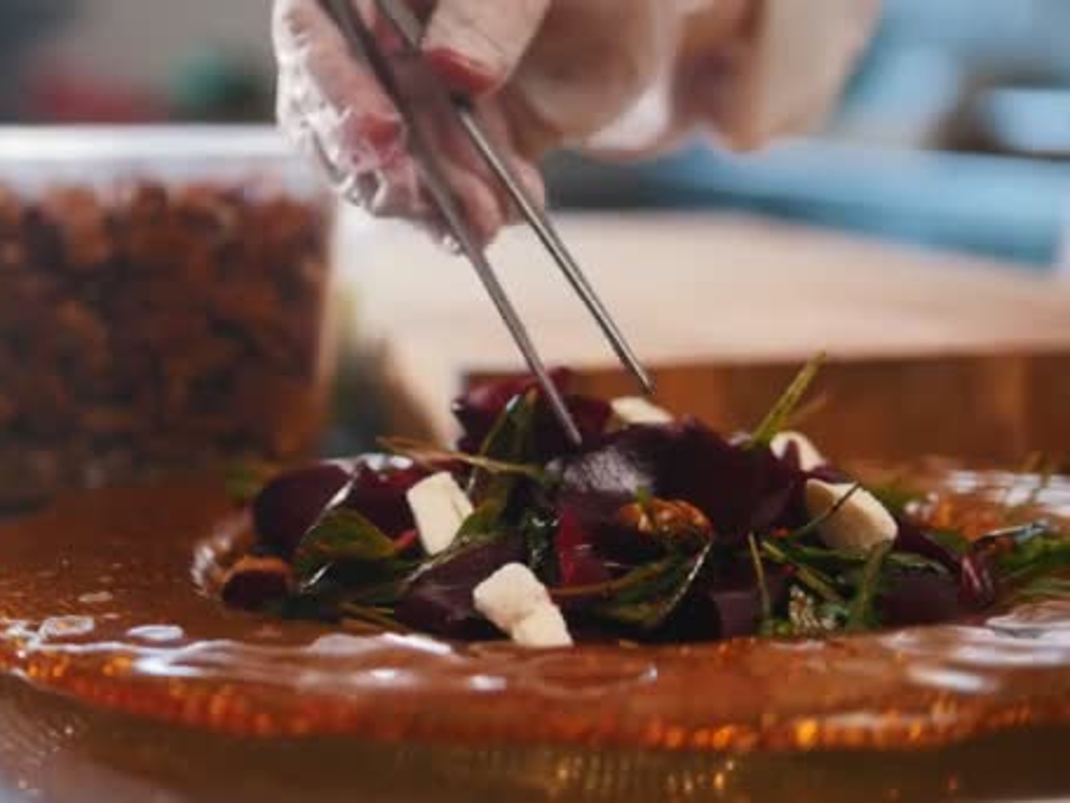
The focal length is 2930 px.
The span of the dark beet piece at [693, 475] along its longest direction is 48mm.
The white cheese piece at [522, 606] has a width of 12mm.
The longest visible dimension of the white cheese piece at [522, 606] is 20mm.
